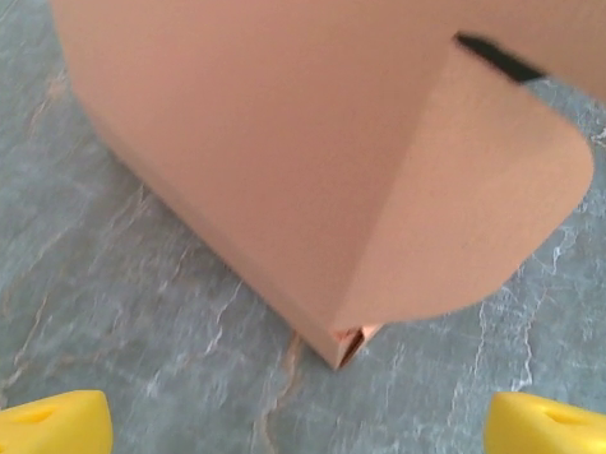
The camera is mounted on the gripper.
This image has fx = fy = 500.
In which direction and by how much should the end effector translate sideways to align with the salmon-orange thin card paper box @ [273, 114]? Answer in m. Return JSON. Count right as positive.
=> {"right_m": -0.006}
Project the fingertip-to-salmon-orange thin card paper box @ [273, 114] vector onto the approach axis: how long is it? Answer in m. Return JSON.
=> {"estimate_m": 0.043}
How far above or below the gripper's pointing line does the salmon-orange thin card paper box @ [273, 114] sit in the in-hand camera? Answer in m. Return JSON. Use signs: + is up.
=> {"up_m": 0.046}
